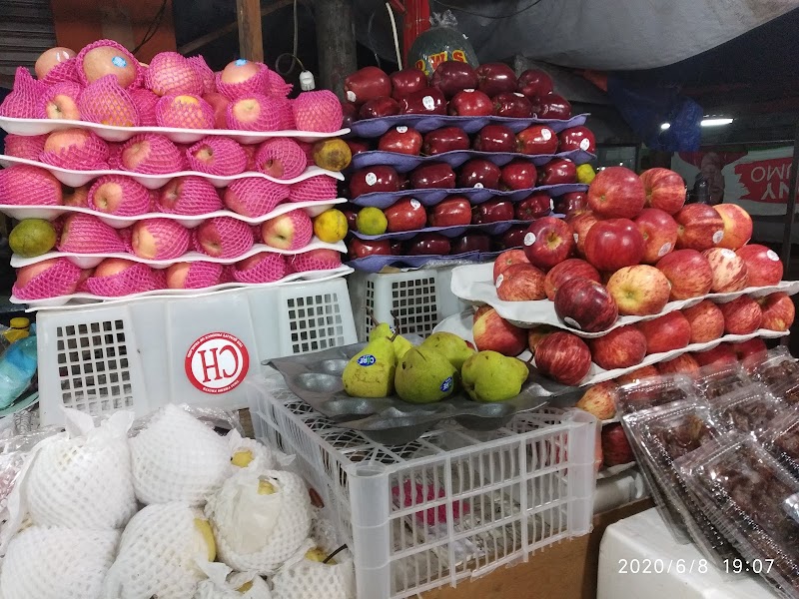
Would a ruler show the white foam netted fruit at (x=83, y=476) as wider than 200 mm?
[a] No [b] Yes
a
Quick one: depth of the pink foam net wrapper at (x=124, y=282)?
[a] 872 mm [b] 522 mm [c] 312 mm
a
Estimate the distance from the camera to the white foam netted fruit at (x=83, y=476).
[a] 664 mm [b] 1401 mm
a
